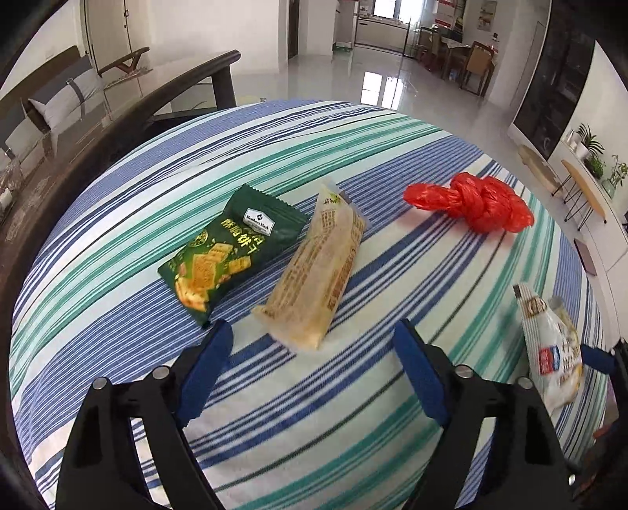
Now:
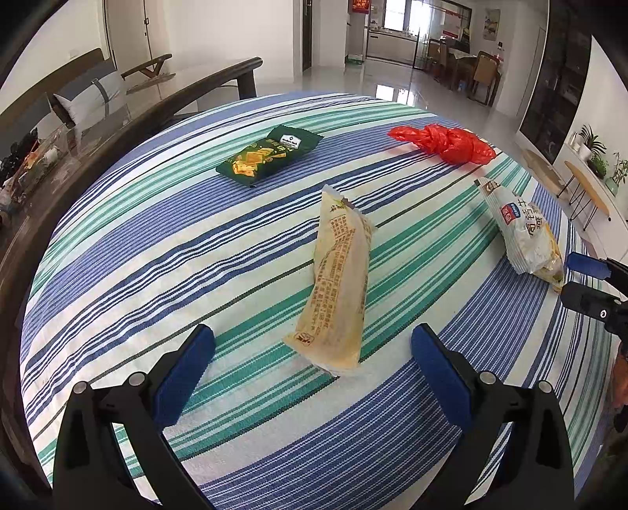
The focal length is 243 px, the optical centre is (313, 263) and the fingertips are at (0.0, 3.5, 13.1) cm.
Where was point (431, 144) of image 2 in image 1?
[462, 212]
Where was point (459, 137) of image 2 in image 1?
[495, 198]
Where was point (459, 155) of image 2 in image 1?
[491, 225]
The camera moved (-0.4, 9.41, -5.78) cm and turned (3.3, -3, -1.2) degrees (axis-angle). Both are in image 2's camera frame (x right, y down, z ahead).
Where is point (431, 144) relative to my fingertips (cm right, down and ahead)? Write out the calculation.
Same point in image 1: (462, 212)
Lens distortion: too large to triangulate
Estimated depth ≈ 20.7 cm
Right of the camera ≈ 12.3 cm
Down from the camera ≈ -12.3 cm
From the fingertips = (right, down, depth) − fingertips = (12.3, -12.3, 20.7) − (0.0, 3.5, 13.1) = (12.3, -15.8, 7.6) cm
Between the fingers? no
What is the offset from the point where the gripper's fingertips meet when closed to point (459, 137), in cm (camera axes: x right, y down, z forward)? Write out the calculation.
Same point in image 1: (495, 198)
Lens distortion: too large to triangulate
Estimated depth ≈ 19.3 cm
Right of the camera ≈ 15.2 cm
Down from the camera ≈ -13.1 cm
From the fingertips = (right, down, depth) − fingertips = (15.2, -13.1, 19.3) − (0.0, 3.5, 13.1) = (15.2, -16.6, 6.2) cm
Between the fingers? no
